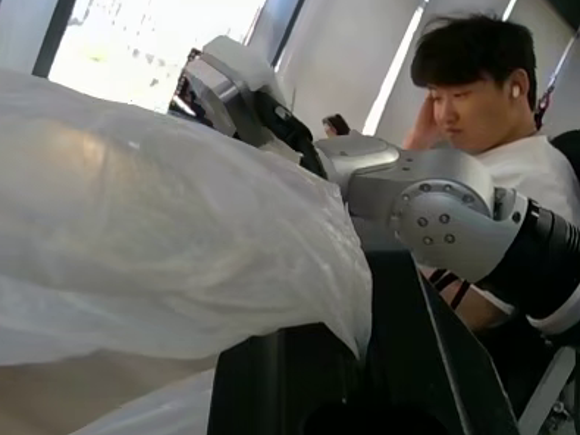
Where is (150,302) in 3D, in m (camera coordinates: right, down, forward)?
(-0.017, 0.010, 0.068)

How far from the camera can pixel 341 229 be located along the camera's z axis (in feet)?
0.234

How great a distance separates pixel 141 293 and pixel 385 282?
0.029 m

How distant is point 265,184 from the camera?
0.072 m

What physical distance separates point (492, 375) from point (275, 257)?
2.7cm

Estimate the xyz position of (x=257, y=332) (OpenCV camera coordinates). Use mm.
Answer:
(-4, 13, 68)

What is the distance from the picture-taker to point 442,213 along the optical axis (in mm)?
288

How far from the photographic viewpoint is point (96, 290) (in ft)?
0.227

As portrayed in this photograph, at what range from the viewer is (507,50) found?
3.234ft

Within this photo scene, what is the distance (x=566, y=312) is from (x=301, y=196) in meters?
0.275

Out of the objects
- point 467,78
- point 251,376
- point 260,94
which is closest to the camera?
point 251,376

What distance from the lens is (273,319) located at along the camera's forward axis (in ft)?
0.221

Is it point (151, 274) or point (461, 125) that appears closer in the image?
point (151, 274)

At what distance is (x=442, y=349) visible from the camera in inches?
2.52

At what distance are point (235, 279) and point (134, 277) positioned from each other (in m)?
0.012

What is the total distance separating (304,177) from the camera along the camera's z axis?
0.077m

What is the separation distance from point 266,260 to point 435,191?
23.4 centimetres

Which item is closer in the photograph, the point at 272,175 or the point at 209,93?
the point at 272,175

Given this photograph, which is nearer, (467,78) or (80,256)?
(80,256)

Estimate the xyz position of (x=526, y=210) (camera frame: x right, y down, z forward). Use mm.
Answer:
(122, -4, 301)

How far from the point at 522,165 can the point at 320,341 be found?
103.0cm

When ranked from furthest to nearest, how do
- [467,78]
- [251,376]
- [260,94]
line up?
[467,78] → [260,94] → [251,376]

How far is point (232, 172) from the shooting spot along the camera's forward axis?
2.82 inches
